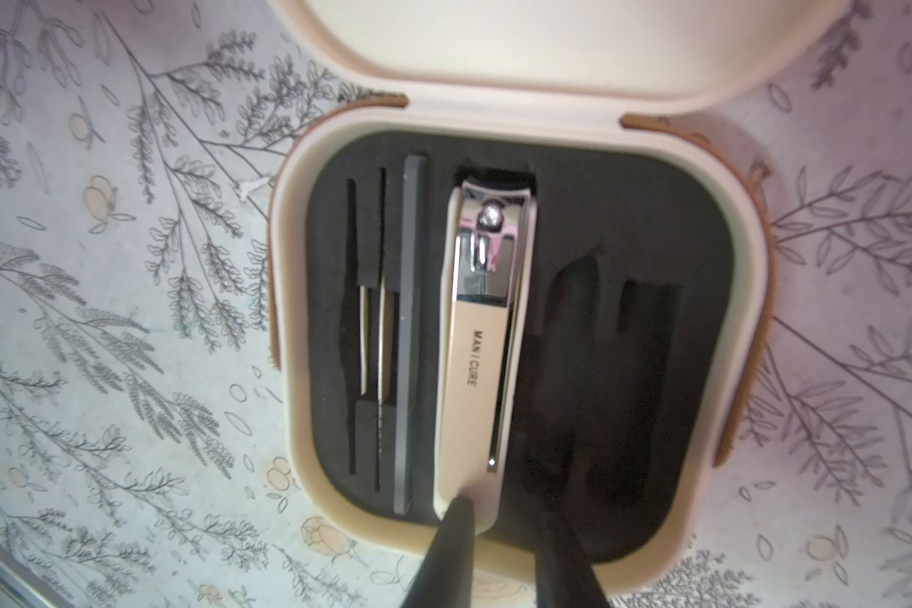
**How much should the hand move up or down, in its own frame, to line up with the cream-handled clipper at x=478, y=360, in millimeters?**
It's 40 millimeters up in the gripper's frame.

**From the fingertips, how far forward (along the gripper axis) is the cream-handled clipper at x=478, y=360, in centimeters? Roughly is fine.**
Approx. 1 centimeter.

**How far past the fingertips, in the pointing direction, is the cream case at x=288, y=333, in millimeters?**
That'd be 21 millimeters.

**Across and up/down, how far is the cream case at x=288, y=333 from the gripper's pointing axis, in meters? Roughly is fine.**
It's 0.06 meters left and 0.04 meters up.

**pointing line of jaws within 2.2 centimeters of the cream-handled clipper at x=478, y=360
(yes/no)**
no

